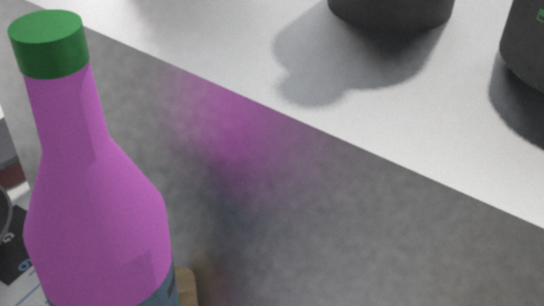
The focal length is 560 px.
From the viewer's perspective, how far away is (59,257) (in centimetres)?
26.7

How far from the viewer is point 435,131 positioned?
0.824ft

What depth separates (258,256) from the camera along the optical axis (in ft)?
1.108

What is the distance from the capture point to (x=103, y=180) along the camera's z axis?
26.1 cm

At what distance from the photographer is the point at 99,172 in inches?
10.20

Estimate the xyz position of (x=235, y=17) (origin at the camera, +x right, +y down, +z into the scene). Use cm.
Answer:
(-2.2, -8.1, 33.3)

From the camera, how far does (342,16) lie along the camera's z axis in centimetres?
33.1

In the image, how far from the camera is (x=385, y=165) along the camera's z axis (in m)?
0.238

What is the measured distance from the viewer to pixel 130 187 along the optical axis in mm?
275

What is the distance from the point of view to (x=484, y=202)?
0.218 m

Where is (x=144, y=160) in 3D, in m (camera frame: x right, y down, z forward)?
(-0.085, 0.005, 0.363)

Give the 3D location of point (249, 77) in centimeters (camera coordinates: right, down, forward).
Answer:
(-1.2, -3.8, 28.2)
